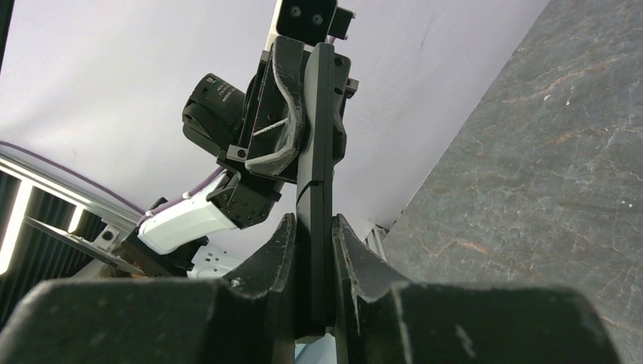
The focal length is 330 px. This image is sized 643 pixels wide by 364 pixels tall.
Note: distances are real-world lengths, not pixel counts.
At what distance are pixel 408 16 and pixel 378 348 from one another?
734 millimetres

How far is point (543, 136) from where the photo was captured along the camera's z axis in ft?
1.404

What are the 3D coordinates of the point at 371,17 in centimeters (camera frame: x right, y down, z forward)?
(10.6, -33.8, 66.4)

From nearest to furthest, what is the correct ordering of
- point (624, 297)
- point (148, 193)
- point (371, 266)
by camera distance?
point (371, 266) < point (624, 297) < point (148, 193)

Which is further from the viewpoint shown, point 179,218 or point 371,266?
point 179,218

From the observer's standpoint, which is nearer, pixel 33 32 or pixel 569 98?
pixel 569 98

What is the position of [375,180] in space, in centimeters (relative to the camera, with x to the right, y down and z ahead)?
(13.2, -0.7, 77.9)

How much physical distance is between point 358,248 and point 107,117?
832 millimetres

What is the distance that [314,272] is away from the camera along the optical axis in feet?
0.389

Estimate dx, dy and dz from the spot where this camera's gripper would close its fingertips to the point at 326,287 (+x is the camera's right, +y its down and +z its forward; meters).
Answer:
(0.004, 0.021, -0.033)

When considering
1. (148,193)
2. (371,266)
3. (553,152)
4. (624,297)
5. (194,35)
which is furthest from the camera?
(148,193)

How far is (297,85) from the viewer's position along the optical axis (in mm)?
208

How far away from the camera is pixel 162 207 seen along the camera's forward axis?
0.458 m

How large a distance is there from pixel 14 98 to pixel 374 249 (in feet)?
2.904

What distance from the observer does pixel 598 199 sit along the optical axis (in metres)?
0.316

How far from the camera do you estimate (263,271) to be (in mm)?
82

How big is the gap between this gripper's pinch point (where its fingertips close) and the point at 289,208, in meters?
0.654

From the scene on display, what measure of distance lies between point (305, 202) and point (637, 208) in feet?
1.031

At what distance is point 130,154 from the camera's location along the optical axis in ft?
2.536

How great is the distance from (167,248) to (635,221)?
1.751 ft

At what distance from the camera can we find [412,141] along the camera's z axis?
0.746 meters

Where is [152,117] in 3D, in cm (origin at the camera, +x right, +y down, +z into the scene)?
(-38.2, -14.8, 74.2)

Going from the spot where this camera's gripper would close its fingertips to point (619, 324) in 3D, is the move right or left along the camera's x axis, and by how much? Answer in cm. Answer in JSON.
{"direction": "right", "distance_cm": 23.3}

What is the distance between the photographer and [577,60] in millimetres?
439

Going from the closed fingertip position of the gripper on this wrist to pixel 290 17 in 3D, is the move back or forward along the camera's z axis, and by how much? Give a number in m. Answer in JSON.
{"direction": "forward", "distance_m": 0.106}

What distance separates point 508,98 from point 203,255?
56.5 cm

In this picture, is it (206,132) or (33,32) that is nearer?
(206,132)
